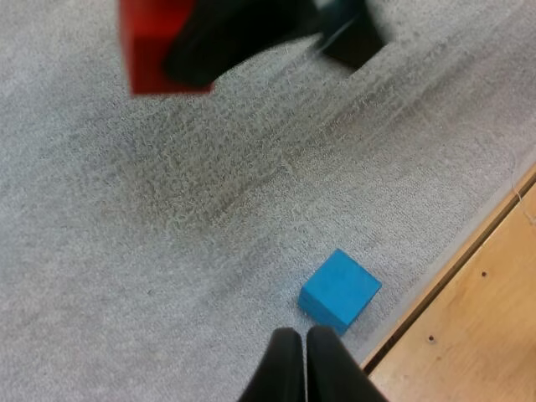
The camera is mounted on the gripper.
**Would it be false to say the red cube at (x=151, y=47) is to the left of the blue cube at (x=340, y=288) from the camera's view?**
No.

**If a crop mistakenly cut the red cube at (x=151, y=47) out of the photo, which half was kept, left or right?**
Right.

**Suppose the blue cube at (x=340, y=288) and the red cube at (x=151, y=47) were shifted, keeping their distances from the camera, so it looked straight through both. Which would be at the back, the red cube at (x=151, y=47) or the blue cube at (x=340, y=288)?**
The blue cube.

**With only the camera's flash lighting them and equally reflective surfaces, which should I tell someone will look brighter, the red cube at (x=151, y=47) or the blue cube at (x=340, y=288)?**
The red cube.

